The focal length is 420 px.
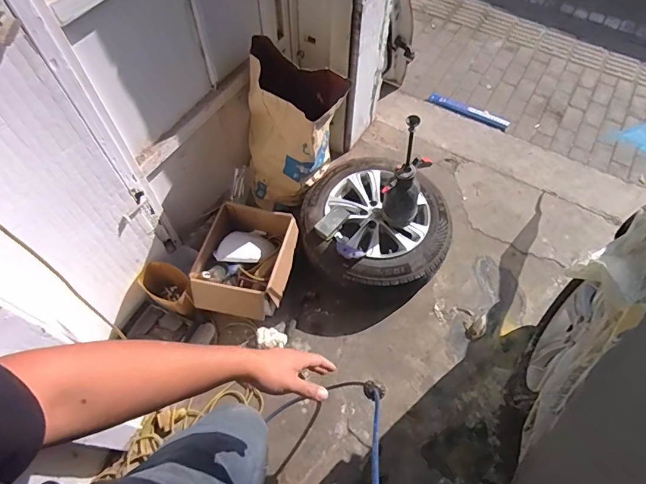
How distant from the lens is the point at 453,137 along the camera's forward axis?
212.8cm

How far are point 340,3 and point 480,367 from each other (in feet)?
4.713

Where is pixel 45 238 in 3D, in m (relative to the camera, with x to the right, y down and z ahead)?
(-0.731, -0.010, 1.095)

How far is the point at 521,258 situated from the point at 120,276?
157.1 cm

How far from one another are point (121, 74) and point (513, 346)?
1.567m

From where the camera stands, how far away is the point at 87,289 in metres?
1.317

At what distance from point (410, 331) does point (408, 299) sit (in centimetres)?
12.6

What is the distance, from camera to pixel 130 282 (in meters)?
1.464

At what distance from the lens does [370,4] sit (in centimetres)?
147.8

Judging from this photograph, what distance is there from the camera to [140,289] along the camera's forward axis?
151.1cm

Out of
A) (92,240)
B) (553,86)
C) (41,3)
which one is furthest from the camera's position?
(553,86)

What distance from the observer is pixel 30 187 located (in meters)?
0.985

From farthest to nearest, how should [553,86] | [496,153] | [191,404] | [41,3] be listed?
[553,86]
[496,153]
[191,404]
[41,3]

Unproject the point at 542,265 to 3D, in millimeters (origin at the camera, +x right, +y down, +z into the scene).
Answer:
(912, 98, 1748)

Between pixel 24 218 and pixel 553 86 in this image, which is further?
pixel 553 86

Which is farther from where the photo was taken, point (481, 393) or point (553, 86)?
point (553, 86)

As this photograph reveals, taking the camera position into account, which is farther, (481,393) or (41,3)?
(481,393)

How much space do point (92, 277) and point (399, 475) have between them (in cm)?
118.2

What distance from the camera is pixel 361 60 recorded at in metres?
1.697

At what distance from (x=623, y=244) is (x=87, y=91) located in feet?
4.526

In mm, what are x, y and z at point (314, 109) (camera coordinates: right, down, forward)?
(-32, -491, 1545)

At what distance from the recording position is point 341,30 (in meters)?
1.499

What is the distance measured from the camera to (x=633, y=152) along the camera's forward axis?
213.8 cm
